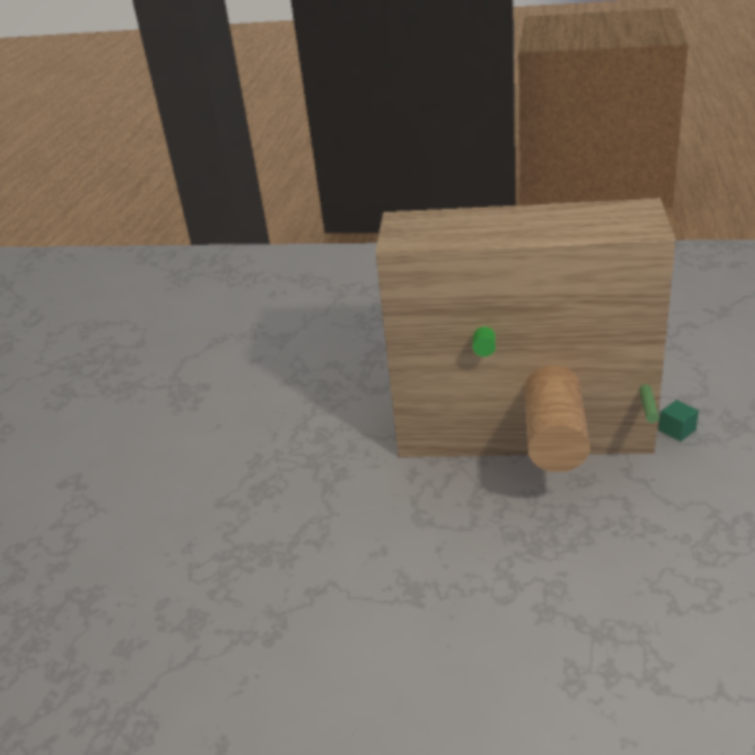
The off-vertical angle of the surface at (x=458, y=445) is 0°.
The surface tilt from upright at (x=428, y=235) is 90°.
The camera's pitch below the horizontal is 35°.
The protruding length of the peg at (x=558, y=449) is 3 in.
